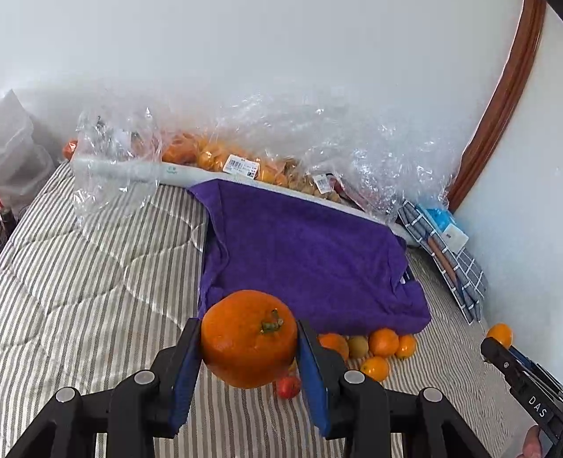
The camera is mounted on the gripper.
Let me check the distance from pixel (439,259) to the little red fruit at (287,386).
~42.2 cm
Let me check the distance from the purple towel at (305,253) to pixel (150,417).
~34.0 cm
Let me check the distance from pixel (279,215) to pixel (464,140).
~63.9 cm
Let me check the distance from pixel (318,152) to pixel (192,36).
~32.8 cm
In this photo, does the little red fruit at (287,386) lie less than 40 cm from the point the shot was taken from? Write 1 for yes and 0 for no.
1
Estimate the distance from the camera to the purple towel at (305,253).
Close to 38.6 cm.
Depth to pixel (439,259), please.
It's roughly 48.6 cm from the lens.
